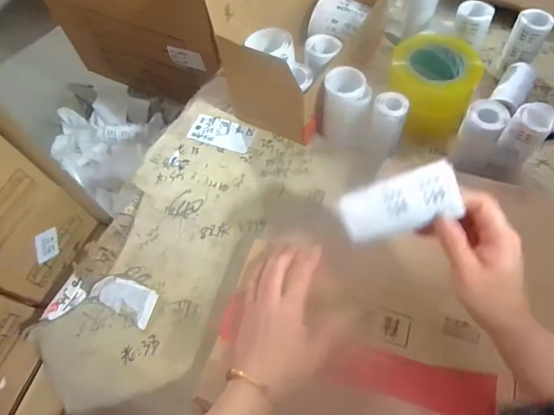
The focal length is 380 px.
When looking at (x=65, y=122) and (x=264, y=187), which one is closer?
(x=264, y=187)

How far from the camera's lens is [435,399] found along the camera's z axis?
14.89 inches

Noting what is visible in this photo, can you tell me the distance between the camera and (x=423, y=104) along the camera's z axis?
0.519 m

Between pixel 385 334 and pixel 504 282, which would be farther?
pixel 385 334

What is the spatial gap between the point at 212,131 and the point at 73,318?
0.311 meters

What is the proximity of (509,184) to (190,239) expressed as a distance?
1.424ft

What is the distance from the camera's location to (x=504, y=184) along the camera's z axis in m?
0.488

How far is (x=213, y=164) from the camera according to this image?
564 mm

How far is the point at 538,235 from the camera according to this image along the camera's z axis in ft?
1.425

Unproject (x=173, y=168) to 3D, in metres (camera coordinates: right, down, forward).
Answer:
(-0.150, -0.059, 0.562)

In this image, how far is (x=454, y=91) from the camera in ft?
1.639

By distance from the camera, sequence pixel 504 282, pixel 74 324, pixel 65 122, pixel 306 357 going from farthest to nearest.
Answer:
pixel 65 122 → pixel 74 324 → pixel 306 357 → pixel 504 282

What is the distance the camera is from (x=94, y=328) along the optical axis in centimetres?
45.5

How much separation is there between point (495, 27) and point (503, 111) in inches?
14.88

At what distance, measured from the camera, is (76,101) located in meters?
1.025

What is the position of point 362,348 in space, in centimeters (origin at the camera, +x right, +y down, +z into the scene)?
(9.0, 14.7, 39.7)

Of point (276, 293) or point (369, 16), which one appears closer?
point (276, 293)

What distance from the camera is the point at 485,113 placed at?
1.447ft

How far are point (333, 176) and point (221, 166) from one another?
167 mm

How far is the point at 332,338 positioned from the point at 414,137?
32.0 centimetres

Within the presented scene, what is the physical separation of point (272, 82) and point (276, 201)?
0.527 ft

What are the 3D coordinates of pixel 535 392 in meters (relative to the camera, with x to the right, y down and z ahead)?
(0.195, 0.139, 0.278)

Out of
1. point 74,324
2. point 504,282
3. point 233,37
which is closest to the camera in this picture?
point 504,282
